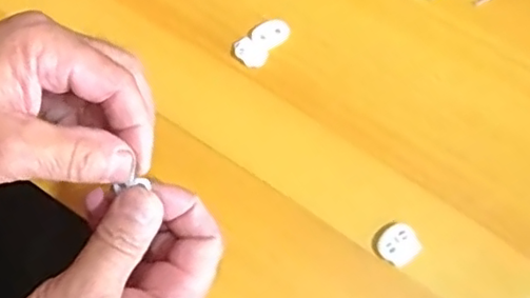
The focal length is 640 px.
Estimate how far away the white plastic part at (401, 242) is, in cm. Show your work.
Edge pixels: (383, 228), (412, 259)
True span ≈ 2.4 cm
Apparent span = √((412 − 383)² + (259 − 228)²) = 42 px
Depth = focal length × true span ÷ apparent span = 640 × 2.4 ÷ 42 = 36.6 cm
